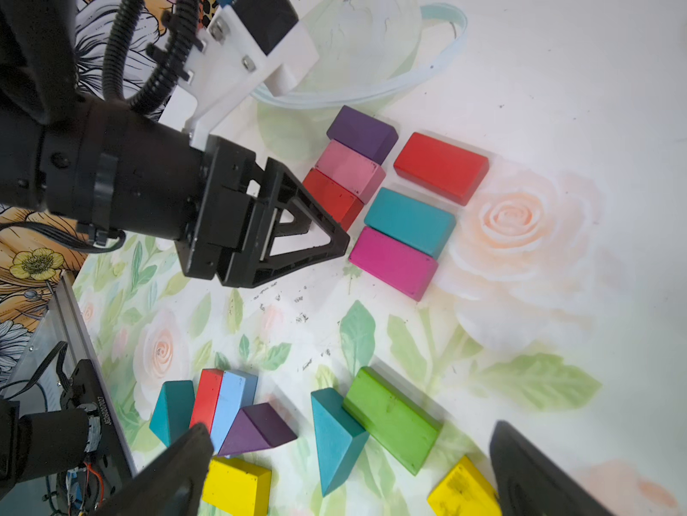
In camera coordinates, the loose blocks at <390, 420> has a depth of 7.0 inches.
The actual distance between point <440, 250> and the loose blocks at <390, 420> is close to 4.3 inches.
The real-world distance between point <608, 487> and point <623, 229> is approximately 4.8 inches.
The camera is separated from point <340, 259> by 9.5 inches.
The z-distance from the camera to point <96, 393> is 14.4 inches.
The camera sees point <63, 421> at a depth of 12.6 inches.
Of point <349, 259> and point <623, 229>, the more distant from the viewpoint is point <349, 259>.
